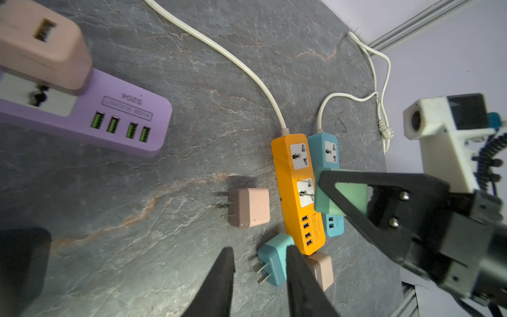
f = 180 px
With the orange socket strip at (297,189) fixed, is moving the gripper to the right what it would take to align them?
A) Yes
B) No
Answer: A
which side of the image does the teal strip at (329,153) need to move toward to line up with the gripper?
A) right
B) left
Answer: B
Would advancing the gripper 10 cm along its pointing direction leave the fingertips short of the point level with the teal strip at (329,153)?
A) No
B) Yes
Answer: B
fingertips short of the orange socket strip at (297,189) after moving the gripper 30 cm forward?
A) No
B) Yes
Answer: A
